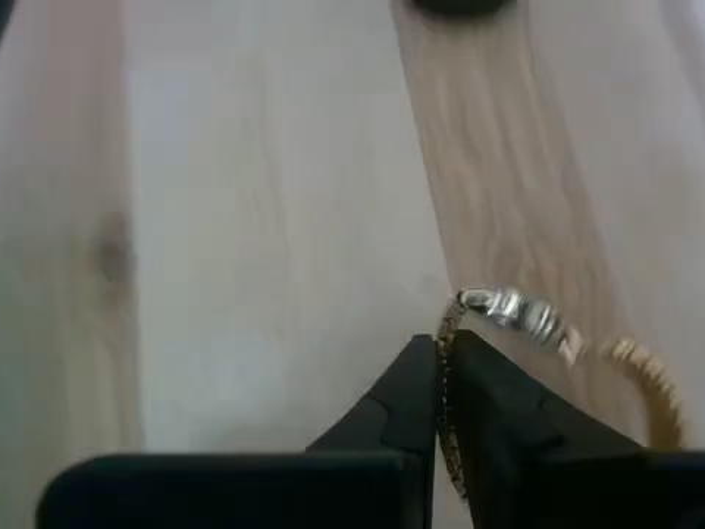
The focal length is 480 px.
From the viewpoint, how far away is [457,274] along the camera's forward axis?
0.133 meters

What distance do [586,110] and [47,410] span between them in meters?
0.178

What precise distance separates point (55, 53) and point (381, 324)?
0.138 meters

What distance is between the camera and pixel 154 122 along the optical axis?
15.5cm

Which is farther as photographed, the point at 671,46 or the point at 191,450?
the point at 671,46

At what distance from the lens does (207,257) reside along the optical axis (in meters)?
0.141

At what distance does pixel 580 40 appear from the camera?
15.1 centimetres

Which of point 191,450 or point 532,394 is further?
point 191,450

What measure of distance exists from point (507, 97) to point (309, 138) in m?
0.064

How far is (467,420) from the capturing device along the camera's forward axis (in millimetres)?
82

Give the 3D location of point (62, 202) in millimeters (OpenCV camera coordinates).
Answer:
(-85, -18, 150)

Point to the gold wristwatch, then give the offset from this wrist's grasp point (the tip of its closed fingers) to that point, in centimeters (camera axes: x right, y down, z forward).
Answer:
(517,313), offset (2.3, -0.7, 1.8)

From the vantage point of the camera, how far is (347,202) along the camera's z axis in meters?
0.142

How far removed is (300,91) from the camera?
0.154 meters

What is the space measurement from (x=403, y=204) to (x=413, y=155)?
0.017 metres

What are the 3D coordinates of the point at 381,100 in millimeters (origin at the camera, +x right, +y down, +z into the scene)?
(9, -52, 151)

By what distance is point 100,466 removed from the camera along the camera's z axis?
0.119ft

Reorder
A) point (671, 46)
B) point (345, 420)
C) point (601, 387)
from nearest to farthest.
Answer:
point (345, 420)
point (601, 387)
point (671, 46)
